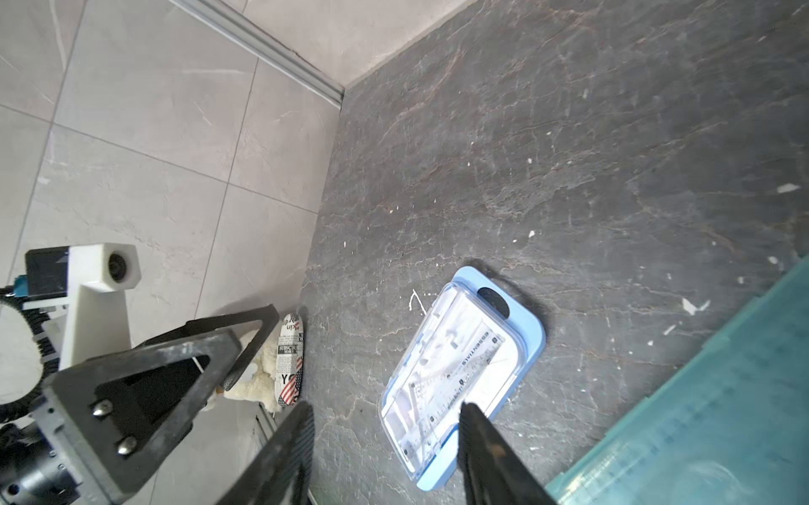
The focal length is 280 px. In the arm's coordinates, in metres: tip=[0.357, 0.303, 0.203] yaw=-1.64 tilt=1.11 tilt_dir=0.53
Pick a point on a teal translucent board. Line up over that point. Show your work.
Teal translucent board: at (712, 442)
Where the gripper would land: (580, 392)
Gap right in the image ~ 0.062 m
Gap up in the image ~ -0.021 m
Image right, in the arm's axes = (cos(yaw), sin(yaw)) = (cos(-1.64), sin(-1.64)) = (-0.069, -0.998)
Image up, in the arm's axes = (-sin(yaw), cos(yaw)) = (0.998, -0.069)
Move = gap right * image right + gap up * image up = 0.062 * (-0.069, -0.998) + (-0.021) * (0.998, -0.069) = (-0.025, -0.060) m
New position = tip + move = (0.357, 0.303) + (-0.025, -0.060) = (0.332, 0.243) m
Distance to move = sqrt((-0.025)**2 + (-0.060)**2) = 0.065 m
Already lined up (within 0.02 m)? 0.065 >= 0.02, so no
